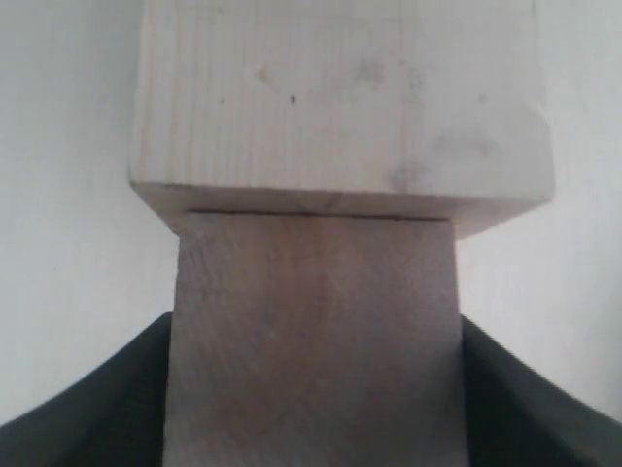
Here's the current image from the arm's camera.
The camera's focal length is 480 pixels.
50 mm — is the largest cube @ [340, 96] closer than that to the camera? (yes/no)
No
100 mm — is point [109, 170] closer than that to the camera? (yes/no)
No
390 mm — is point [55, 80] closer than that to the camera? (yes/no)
Yes
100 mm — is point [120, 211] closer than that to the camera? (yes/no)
No
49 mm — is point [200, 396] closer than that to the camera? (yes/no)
No
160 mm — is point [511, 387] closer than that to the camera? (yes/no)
Yes
